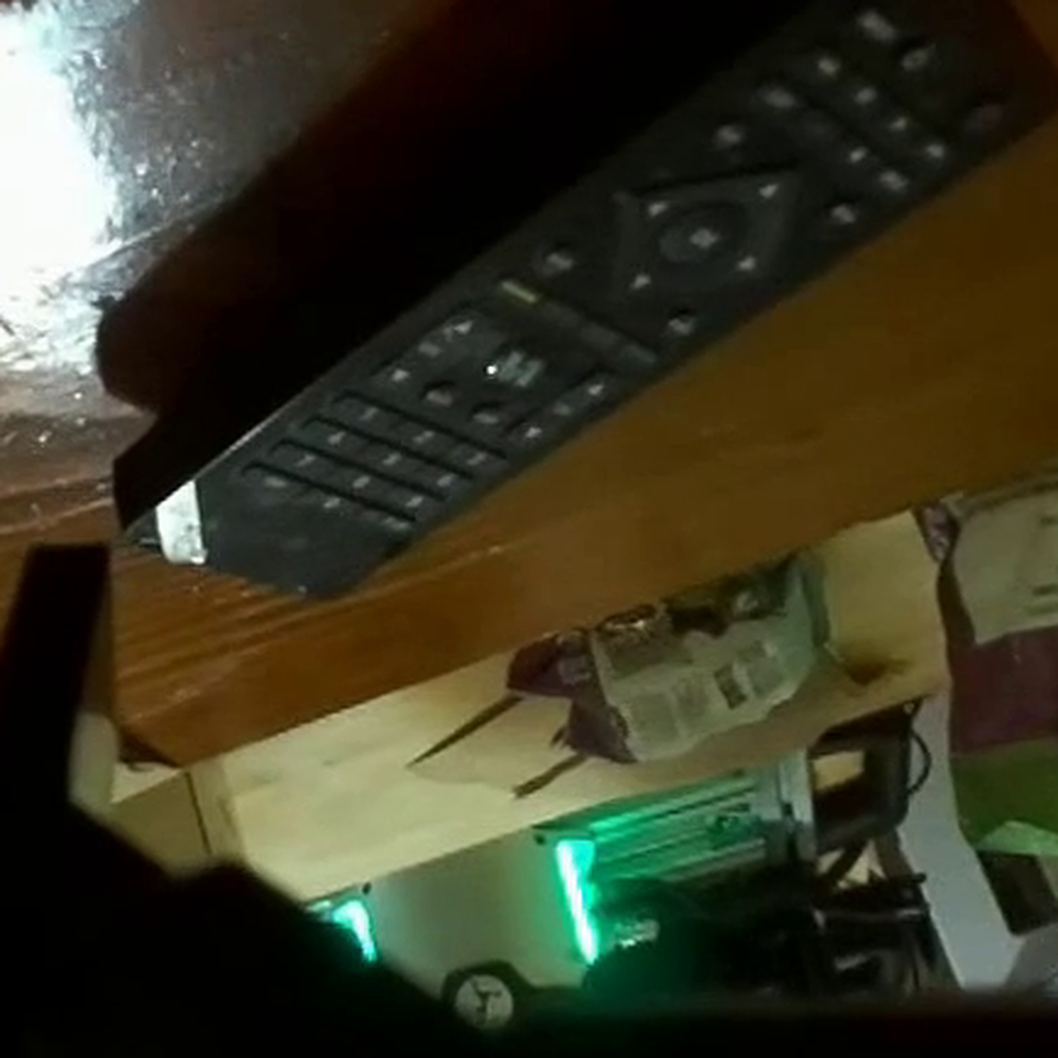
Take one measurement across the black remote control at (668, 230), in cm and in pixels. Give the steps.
True size ≈ 15.9 cm
Edge pixels: (171, 558), (1005, 8)
Size in the image = √((1005 - 171)² + (558 - 8)²) = 999 px
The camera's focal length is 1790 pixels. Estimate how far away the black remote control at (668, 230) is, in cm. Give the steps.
Distance = focal length × true size / size in the image = 1790 × 15.9 / 999 = 28.5 cm
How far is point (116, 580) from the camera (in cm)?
36.8
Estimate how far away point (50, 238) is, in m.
0.280
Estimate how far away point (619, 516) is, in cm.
38.5
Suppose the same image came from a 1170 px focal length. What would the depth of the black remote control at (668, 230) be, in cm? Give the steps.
Distance = focal length × true size / size in the image = 1170 × 15.9 / 999 = 18.6 cm
